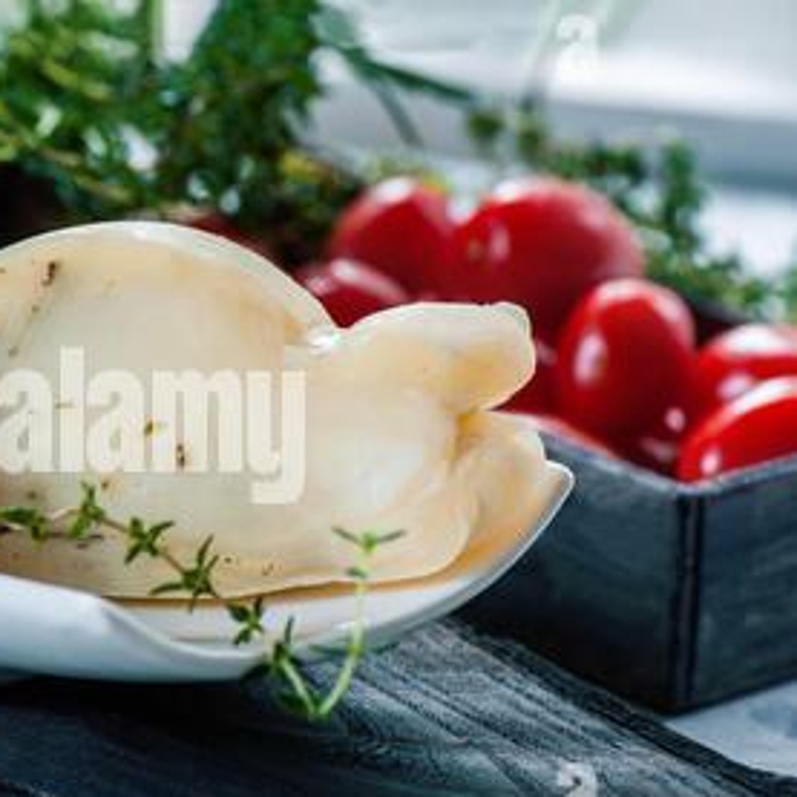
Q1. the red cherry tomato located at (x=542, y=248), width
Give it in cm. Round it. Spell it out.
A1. three centimetres

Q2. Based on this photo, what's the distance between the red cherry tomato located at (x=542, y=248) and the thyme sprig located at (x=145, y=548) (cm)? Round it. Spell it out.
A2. twenty-four centimetres

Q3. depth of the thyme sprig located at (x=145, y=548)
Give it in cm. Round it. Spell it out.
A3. fifty-nine centimetres

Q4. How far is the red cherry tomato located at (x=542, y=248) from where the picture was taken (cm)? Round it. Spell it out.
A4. eighty centimetres

